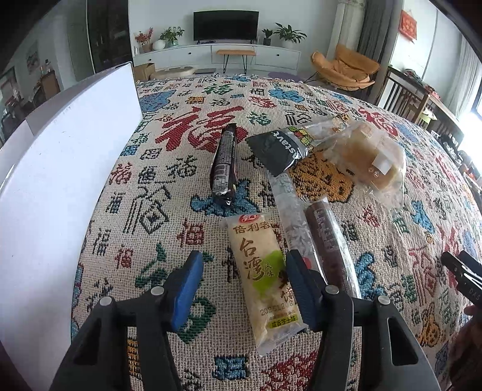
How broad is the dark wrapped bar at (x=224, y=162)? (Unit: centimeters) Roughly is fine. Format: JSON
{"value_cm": 2}
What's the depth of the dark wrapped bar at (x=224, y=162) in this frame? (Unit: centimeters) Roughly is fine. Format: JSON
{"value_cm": 16}
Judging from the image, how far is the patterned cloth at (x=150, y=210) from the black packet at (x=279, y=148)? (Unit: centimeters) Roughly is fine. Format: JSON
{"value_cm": 13}
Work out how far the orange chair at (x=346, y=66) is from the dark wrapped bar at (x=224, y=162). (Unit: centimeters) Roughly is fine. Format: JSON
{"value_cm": 232}
